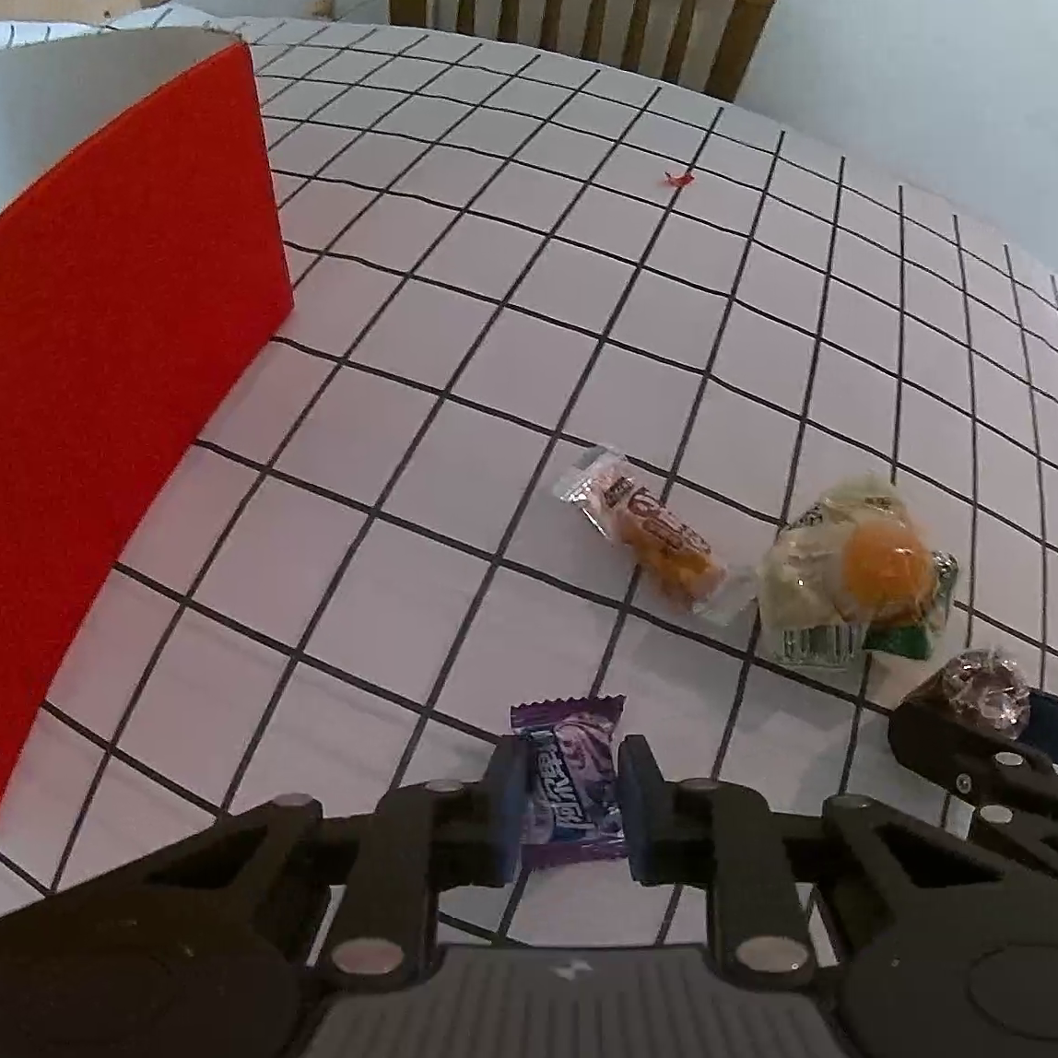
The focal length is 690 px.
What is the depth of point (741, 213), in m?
0.276
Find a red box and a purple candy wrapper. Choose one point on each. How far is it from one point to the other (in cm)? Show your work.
Red box: pixel (104, 171), depth: about 10.5 cm
Purple candy wrapper: pixel (575, 820), depth: about 14.8 cm
Gap across the image: about 17.7 cm
Depth gap = 14.8 - 10.5 = 4.3 cm
Straight-line distance = sqrt(gap across the image^2 + depth gap^2) = sqrt(17.7^2 + 4.3^2) = 18.2 cm
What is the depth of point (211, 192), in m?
0.143
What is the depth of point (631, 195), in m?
0.269
